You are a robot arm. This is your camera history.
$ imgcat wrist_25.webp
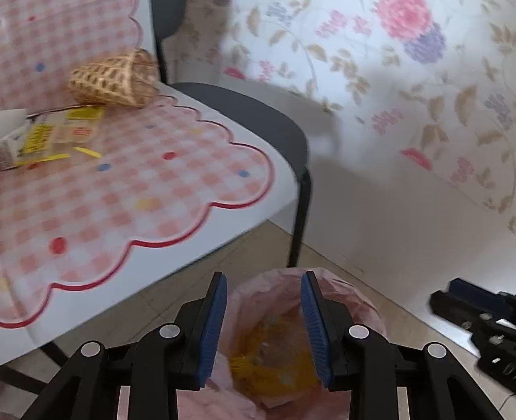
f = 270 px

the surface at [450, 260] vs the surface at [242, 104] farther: the surface at [450, 260]
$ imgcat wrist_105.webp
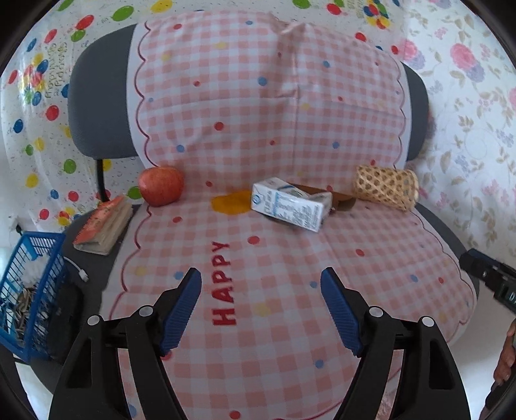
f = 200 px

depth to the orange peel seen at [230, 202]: 318 mm
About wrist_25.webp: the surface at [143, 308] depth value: 594 mm
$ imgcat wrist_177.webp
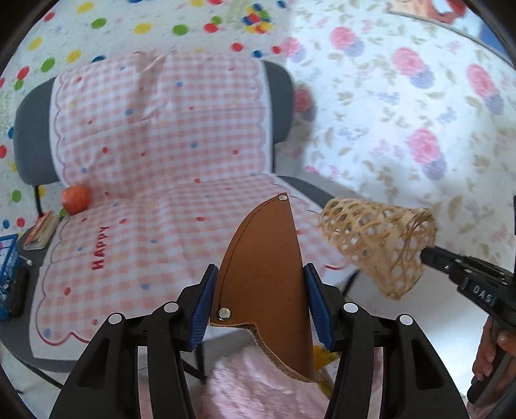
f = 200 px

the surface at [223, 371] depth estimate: 189 mm
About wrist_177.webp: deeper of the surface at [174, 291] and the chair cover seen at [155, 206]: the chair cover seen at [155, 206]
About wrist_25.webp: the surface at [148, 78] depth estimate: 348 mm
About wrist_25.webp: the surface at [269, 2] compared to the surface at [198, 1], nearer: the surface at [269, 2]
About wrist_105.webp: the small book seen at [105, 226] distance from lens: 222 mm
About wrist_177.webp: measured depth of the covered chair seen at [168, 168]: 444 mm
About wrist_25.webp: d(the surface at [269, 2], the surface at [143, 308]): 791 mm
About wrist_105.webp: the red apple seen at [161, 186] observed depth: 293 mm
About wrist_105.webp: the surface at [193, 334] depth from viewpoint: 157 mm
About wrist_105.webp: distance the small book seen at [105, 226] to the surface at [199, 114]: 220 mm
